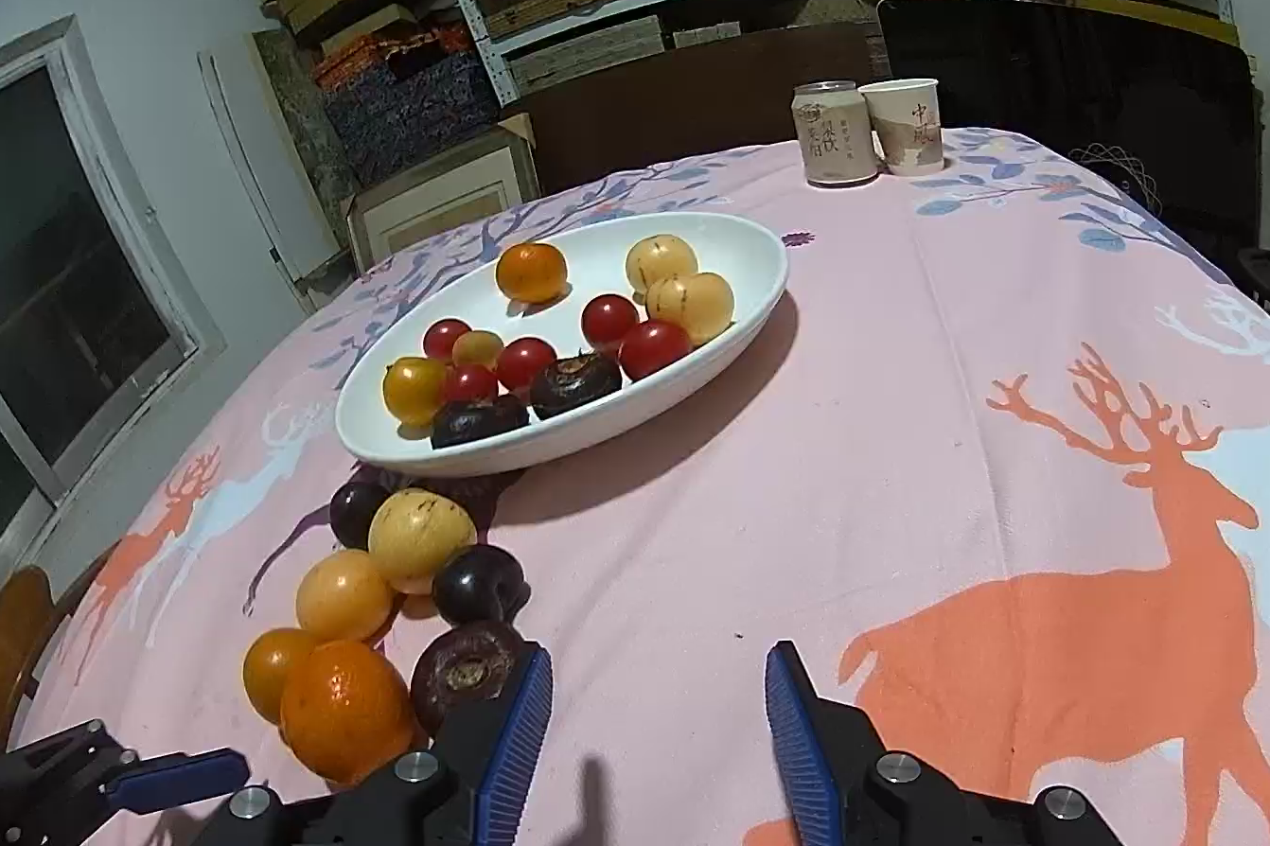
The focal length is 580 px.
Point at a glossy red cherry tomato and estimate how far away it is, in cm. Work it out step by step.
Position in the image: (517, 366)
Endpoints: (503, 386), (541, 339)
Apparent size = sqrt((541 - 503)^2 + (386 - 339)^2) = 60 px
Actual size: about 2.9 cm
Distance = focal length * actual size / apparent size = 580 * 2.9 / 60 = 28.0 cm
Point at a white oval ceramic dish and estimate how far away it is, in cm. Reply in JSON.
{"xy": [732, 246], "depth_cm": 31.7}
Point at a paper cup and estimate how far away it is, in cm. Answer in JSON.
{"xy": [906, 110], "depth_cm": 36.8}
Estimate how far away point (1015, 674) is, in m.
0.128
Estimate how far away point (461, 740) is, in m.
0.088
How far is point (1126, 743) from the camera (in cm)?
10.3
